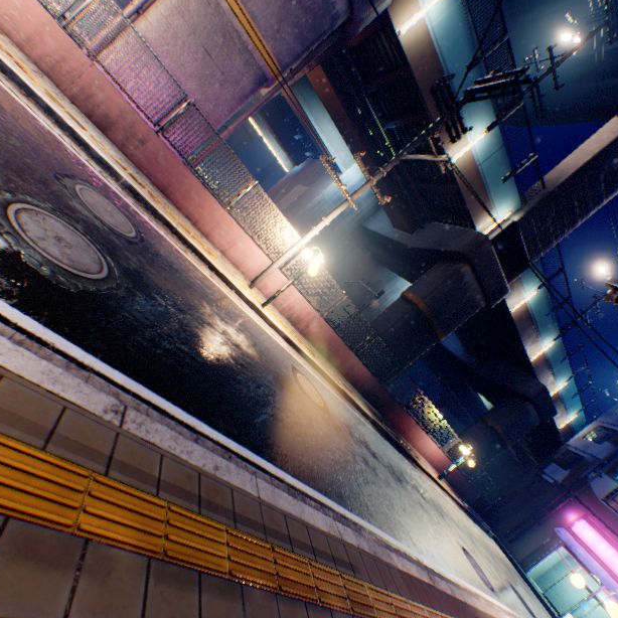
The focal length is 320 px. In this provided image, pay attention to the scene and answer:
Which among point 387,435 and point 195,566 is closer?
point 195,566

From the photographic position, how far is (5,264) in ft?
8.69

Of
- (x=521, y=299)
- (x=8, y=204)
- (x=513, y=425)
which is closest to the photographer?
(x=8, y=204)

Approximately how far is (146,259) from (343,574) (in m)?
4.99

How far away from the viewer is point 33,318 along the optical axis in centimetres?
248

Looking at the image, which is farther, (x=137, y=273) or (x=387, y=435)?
(x=387, y=435)

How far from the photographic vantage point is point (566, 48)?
21.0 meters

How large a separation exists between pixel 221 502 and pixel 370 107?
1670 centimetres

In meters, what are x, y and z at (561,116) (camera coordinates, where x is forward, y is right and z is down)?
(23.84, 18.83, -14.36)

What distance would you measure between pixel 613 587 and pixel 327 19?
3002 centimetres

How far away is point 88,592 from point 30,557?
28 cm

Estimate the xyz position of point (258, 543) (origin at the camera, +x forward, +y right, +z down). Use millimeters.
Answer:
(2400, -377, 1752)

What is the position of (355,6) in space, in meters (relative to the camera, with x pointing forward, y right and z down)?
(9.75, 1.42, -9.09)

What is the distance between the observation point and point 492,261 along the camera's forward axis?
15.6 metres

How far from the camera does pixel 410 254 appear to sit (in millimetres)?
18482

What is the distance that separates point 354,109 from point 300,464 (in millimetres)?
15575

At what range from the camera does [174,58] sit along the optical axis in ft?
30.1

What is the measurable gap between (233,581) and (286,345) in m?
7.64

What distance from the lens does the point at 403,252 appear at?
19.3 meters

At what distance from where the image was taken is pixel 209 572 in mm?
1908

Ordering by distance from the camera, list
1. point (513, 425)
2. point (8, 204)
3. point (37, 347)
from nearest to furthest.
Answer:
point (37, 347) < point (8, 204) < point (513, 425)

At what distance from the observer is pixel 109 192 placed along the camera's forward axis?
611 cm

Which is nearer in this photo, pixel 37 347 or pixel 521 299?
pixel 37 347
